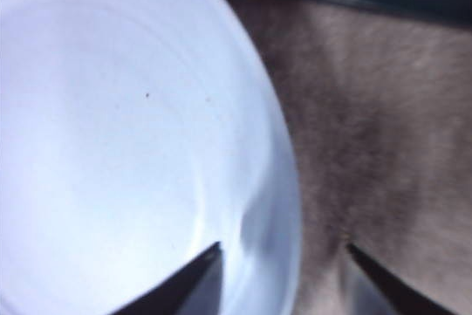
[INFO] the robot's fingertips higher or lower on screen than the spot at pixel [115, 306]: higher
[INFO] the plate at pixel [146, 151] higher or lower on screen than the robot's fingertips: higher
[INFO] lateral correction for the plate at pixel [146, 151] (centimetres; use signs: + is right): -5.3
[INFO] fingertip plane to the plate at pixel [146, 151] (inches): 1.6
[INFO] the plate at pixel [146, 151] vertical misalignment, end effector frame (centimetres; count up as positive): 2.6
